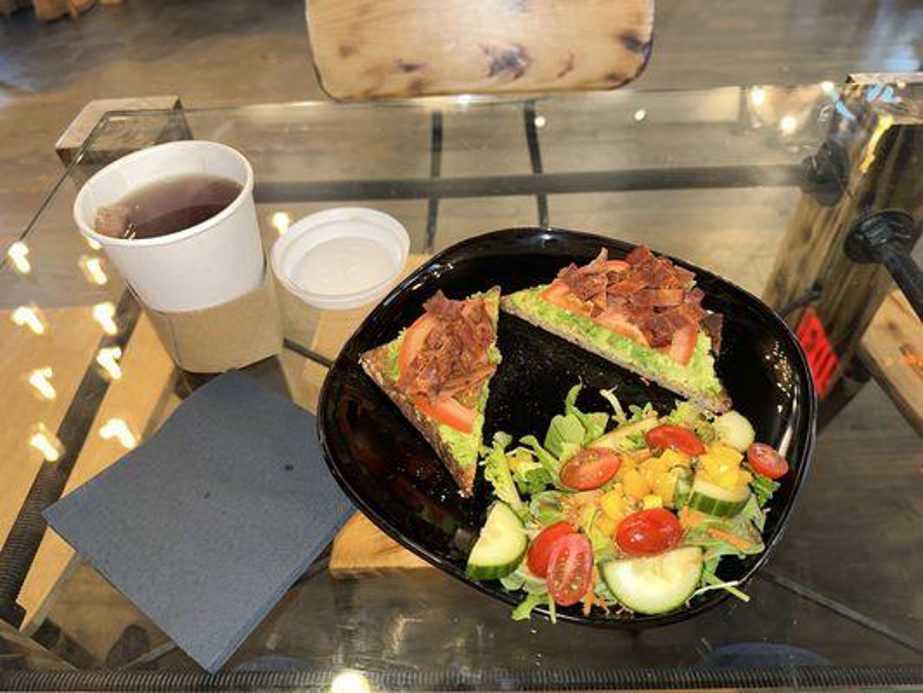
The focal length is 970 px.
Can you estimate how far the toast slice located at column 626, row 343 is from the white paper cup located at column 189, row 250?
around 9.0 in
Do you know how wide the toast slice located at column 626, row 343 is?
around 2.4 in
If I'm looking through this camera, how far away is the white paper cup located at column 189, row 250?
around 18.1 in
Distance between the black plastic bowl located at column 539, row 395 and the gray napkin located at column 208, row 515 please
around 6.9 in
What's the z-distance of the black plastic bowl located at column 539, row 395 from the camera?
around 19.8 in
